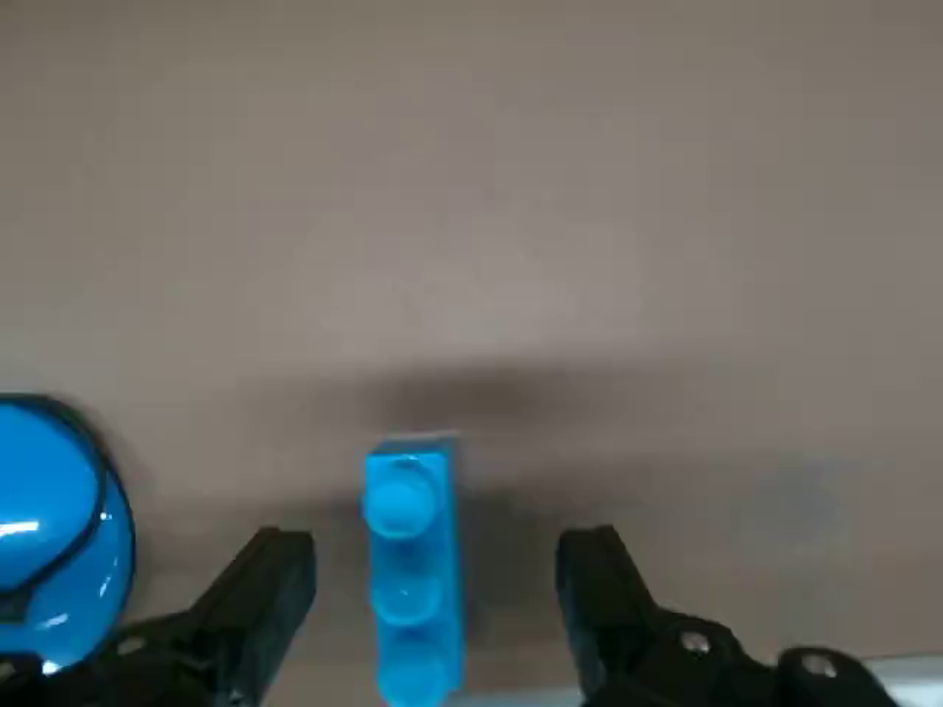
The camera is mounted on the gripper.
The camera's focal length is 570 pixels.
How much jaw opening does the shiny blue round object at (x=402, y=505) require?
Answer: 1.1 in
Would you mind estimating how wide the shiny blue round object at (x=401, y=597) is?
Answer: 1.0 in
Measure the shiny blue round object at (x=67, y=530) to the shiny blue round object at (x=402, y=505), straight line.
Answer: 6.5 in
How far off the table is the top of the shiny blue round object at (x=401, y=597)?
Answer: 2.2 in
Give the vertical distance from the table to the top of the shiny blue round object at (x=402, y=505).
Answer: 2.2 in
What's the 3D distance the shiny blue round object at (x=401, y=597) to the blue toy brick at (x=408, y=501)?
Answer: 1.4 in
